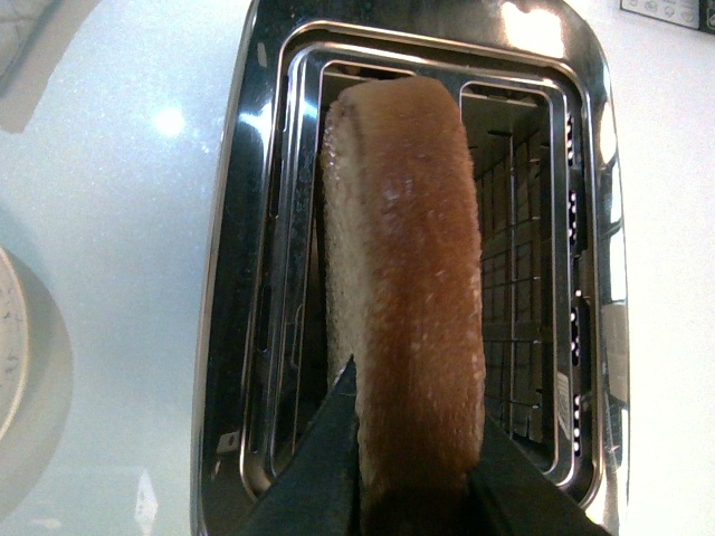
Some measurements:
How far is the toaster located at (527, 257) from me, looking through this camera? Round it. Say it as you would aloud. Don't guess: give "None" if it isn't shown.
nineteen centimetres
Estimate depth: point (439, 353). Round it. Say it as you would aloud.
six centimetres
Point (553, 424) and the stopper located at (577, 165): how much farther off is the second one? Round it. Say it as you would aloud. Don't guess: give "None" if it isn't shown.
None
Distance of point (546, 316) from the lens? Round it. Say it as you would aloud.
seventeen centimetres
